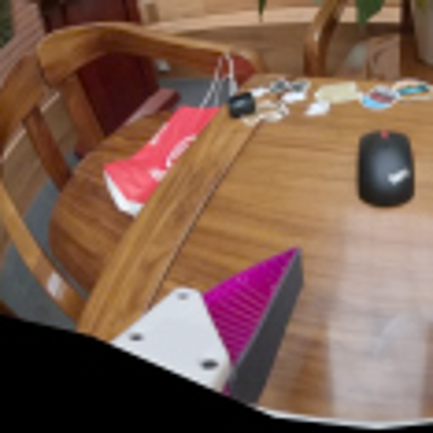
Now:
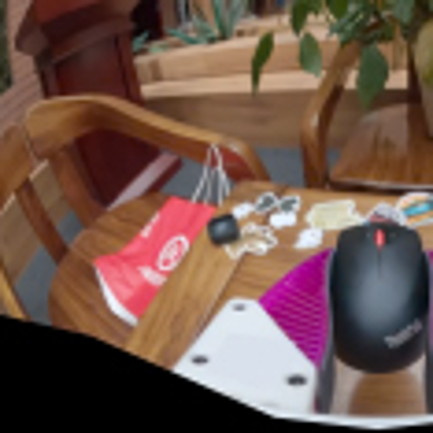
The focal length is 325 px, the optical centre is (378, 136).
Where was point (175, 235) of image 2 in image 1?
[184, 137]
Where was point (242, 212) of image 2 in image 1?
[257, 93]
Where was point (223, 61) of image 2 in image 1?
[220, 0]
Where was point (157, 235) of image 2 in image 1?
[165, 141]
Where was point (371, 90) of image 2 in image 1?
[369, 10]
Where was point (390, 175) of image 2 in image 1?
hidden
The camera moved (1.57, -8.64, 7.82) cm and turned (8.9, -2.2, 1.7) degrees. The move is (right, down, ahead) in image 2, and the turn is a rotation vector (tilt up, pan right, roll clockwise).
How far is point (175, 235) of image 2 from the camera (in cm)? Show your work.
In image 1: (184, 137)
Lens distortion: too large to triangulate
Estimated depth ≈ 51.7 cm
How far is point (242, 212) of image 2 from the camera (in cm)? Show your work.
In image 1: (257, 93)
Lens distortion: too large to triangulate
Estimated depth ≈ 39.8 cm
